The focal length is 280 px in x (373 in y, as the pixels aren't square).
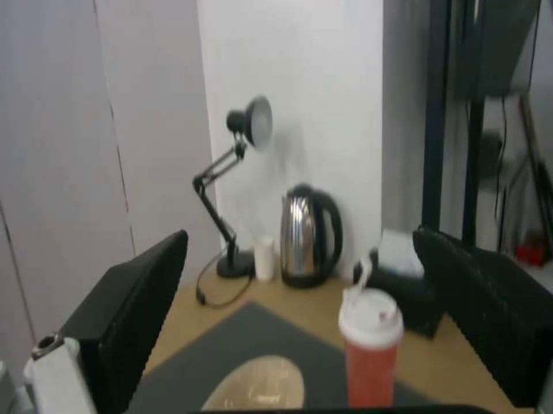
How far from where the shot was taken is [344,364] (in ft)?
1.981

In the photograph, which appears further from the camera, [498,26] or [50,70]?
[50,70]

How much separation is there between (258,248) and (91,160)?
777 millimetres

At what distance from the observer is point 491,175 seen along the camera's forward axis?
151.0 cm

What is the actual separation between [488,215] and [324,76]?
4.014 ft

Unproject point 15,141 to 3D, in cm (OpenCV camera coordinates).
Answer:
(-96.6, -18.2, 101.8)

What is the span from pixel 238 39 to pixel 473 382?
1.072 meters

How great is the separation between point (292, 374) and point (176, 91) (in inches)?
43.04

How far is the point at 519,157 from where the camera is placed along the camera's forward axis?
2.135 metres

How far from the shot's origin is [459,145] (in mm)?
1119

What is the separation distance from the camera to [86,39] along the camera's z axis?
1.075 meters

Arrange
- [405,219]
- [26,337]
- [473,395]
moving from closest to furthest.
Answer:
[473,395] < [405,219] < [26,337]

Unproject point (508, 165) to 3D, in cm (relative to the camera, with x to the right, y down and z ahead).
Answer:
(137.3, -18.4, 165.0)

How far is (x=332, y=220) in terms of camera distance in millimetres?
838

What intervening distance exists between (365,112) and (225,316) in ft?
1.915

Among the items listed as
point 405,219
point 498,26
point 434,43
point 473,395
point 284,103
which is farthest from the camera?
point 284,103

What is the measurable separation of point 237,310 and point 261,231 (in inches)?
17.00

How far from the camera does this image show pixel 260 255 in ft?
3.028

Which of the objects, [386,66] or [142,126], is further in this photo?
[142,126]

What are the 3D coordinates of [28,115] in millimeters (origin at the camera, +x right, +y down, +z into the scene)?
(-926, -256, 1026)

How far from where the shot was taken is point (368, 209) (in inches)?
32.60

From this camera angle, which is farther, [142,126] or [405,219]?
[142,126]

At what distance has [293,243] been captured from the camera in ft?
2.851
